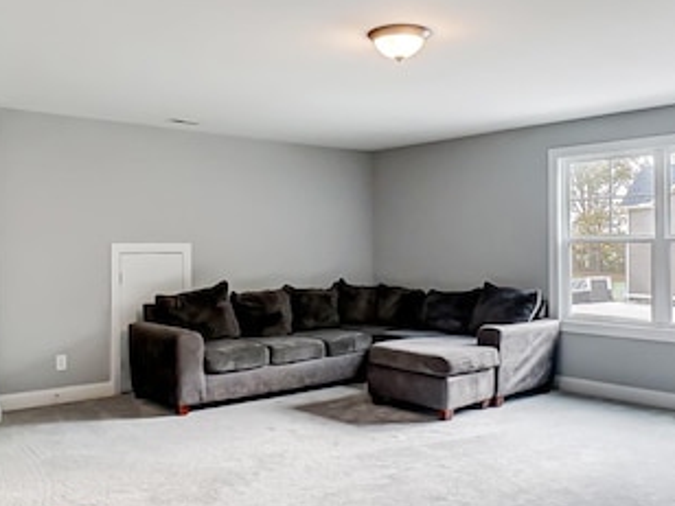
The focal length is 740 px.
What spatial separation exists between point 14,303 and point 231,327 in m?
1.75

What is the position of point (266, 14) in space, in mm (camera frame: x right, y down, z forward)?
(-337, -1139, 3461)

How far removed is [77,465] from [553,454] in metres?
2.85

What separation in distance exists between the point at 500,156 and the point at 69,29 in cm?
438

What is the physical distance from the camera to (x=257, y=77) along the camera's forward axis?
4.76m

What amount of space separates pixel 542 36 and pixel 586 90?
1509 mm

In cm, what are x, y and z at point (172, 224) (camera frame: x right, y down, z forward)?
(-153, -27, 688)

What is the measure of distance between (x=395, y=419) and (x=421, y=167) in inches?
126

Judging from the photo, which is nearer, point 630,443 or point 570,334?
point 630,443

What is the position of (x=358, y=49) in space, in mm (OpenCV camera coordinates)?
(119, -1142, 4063)

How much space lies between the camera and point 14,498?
3.93 m

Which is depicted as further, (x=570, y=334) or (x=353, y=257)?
(x=353, y=257)

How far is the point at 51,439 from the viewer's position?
16.5 ft

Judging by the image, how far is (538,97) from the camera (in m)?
5.36

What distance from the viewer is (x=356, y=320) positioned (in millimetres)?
7633

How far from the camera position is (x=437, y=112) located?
599cm

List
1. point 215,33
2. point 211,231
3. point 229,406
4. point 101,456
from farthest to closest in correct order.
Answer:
point 211,231 > point 229,406 > point 101,456 > point 215,33

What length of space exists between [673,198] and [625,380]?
152 cm

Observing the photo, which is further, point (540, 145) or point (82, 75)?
point (540, 145)

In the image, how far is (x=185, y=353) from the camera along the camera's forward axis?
5.67 m

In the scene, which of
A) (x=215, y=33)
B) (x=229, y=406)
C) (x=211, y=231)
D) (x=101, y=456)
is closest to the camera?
(x=215, y=33)

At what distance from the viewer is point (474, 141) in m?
7.24

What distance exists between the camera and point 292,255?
779cm
